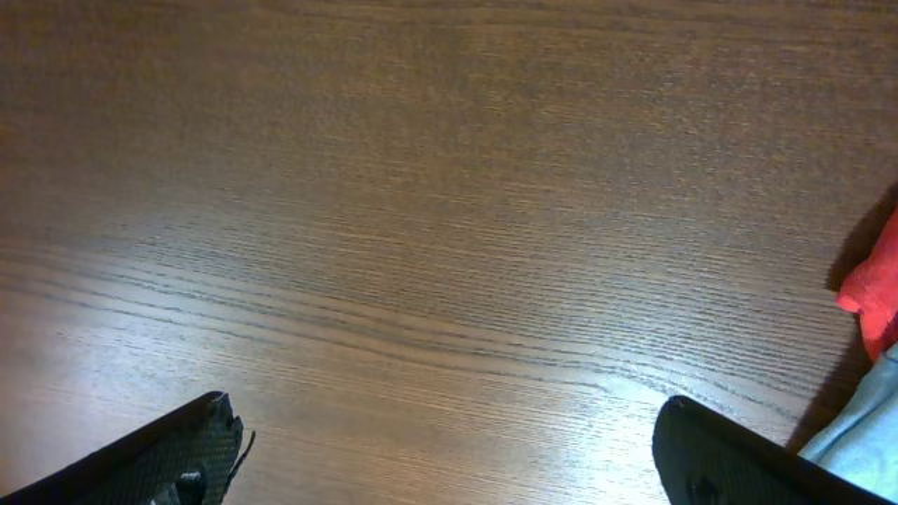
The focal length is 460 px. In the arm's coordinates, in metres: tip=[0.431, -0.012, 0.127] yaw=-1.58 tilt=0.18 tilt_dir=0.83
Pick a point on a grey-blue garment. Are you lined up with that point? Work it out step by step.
Grey-blue garment: at (852, 448)
Going straight down, the gripper lands at: (484, 240)
Gap right in the image ≈ 0.176 m
Gap up in the image ≈ -0.090 m
Image right, in the arm's axes = (cos(yaw), sin(yaw)) = (cos(-1.58), sin(-1.58)) = (-0.009, -1.000)
Image up, in the arm's axes = (-sin(yaw), cos(yaw)) = (1.000, -0.009)
Move = gap right × image right + gap up × image up = 0.176 × (-0.009, -1.000) + (-0.090) × (1.000, -0.009) = (-0.092, -0.175) m
Goal = tip + move = (0.431, -0.012) + (-0.092, -0.175) = (0.339, -0.187) m
Distance to move = √((-0.092)² + (-0.175)²) = 0.198 m
Lined up (within 0.02 m)? 0.198 ≥ 0.02, so no
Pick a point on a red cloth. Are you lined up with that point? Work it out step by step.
Red cloth: at (867, 293)
Going straight down, the gripper lands at: (484, 240)
Gap right in the image ≈ 0.165 m
Gap up in the image ≈ -0.014 m
Image right, in the arm's axes = (cos(yaw), sin(yaw)) = (cos(-1.58), sin(-1.58)) = (-0.009, -1.000)
Image up, in the arm's axes = (-sin(yaw), cos(yaw)) = (1.000, -0.009)
Move = gap right × image right + gap up × image up = 0.165 × (-0.009, -1.000) + (-0.014) × (1.000, -0.009) = (-0.015, -0.165) m
Goal = tip + move = (0.431, -0.012) + (-0.015, -0.165) = (0.416, -0.177) m
Distance to move = √((-0.015)² + (-0.165)²) = 0.166 m
Lined up (within 0.02 m)? 0.166 ≥ 0.02, so no
